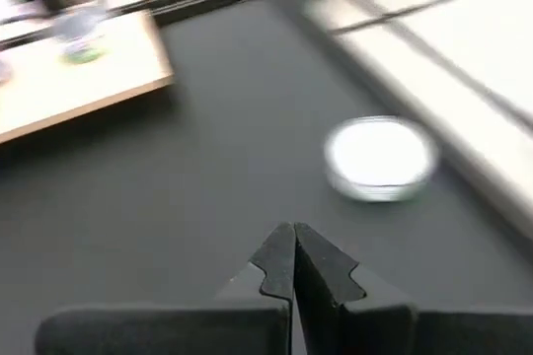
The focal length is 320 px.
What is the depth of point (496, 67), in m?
1.640
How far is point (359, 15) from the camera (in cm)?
206.9
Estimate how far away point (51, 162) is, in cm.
38.7
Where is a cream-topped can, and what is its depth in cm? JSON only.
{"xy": [381, 159], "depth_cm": 29.3}
